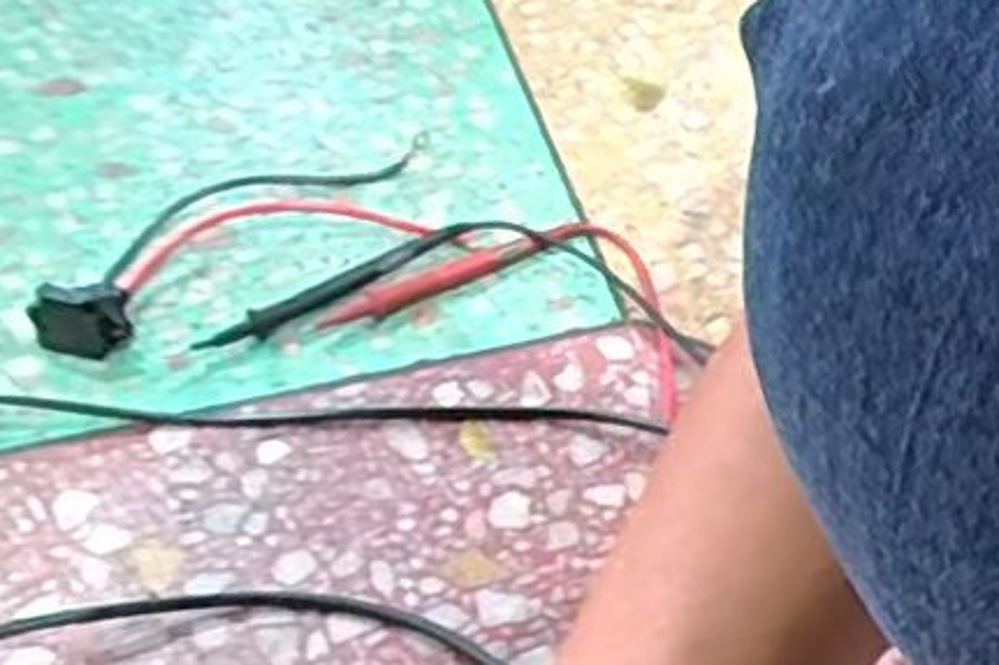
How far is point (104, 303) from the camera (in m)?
0.607
